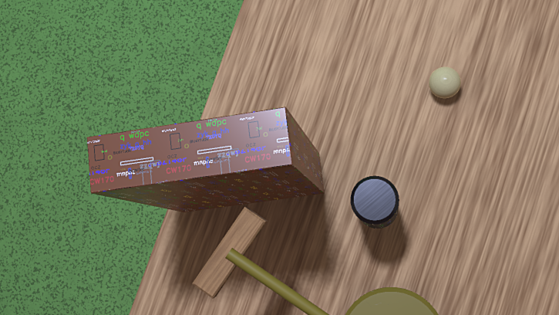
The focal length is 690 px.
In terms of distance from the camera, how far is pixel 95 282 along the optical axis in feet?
6.25

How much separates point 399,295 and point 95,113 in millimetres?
1354

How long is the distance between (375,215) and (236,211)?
229 millimetres

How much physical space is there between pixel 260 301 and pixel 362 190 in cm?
23.1

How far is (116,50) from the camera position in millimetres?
1992

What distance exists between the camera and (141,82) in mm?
1966

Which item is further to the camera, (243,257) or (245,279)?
(245,279)

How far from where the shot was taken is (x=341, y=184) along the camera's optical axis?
888mm

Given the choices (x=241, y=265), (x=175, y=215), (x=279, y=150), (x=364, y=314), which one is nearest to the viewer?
(x=279, y=150)

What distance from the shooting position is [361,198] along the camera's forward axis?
2.453 feet

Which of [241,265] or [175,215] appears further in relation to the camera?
[175,215]

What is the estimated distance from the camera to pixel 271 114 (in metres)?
0.62

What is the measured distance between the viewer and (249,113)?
24.45 inches

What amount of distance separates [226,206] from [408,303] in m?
0.26

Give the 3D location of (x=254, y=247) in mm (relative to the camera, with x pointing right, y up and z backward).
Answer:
(-33, -117, -895)

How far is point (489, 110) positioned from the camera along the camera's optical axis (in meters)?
0.87

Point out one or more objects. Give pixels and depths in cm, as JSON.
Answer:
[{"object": "can", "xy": [375, 201], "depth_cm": 74.5}, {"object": "ball", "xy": [444, 82], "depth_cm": 84.5}, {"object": "box", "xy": [207, 162], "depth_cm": 62.1}]

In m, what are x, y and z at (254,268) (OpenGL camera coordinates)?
(-0.024, -0.106, -0.659)
